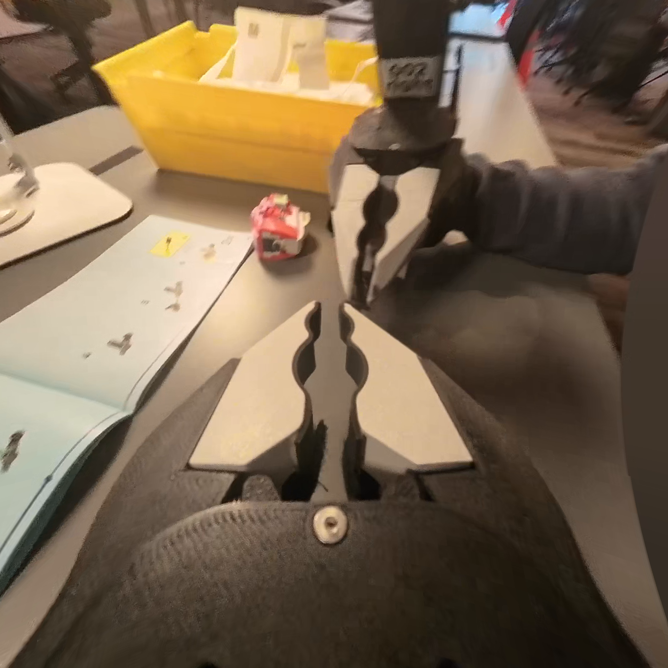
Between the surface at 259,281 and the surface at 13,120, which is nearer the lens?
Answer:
The surface at 259,281
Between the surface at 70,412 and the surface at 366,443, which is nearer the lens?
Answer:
The surface at 366,443
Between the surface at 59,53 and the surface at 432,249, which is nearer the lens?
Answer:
The surface at 432,249
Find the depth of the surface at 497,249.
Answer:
Approx. 293 millimeters
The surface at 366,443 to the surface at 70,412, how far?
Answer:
Approx. 189 millimeters
